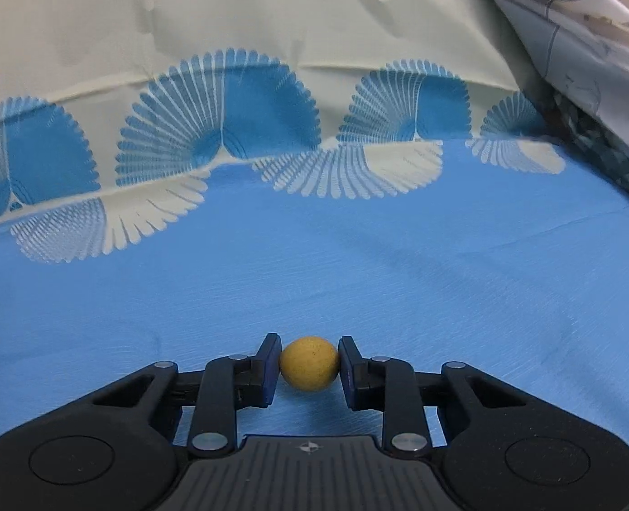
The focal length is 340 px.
What depth does the camera see the point at (x=132, y=395) at, in m?
Approximately 0.075 m.
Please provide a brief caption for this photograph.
Gripper holding a small yellow ball-shaped object
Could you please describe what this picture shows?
A black two-fingered gripper holds a small round yellow object above a blue fabric with a blue and cream fan-patterned border.
which of the small round yellow fruit at (x=309, y=364) and the blue cloth at (x=359, y=277) does the camera see from farther away
The more distant is the blue cloth.
The point at (x=146, y=384) and the point at (x=162, y=32): how much farther off is the second one, in m?
The point at (x=162, y=32) is 0.235 m farther back.
Need to know the nearer one: the point at (x=271, y=19) or the point at (x=54, y=132).
The point at (x=54, y=132) is nearer.
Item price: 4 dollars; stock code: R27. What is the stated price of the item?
The stated price of the item is 4 dollars.
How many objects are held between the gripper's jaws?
One object
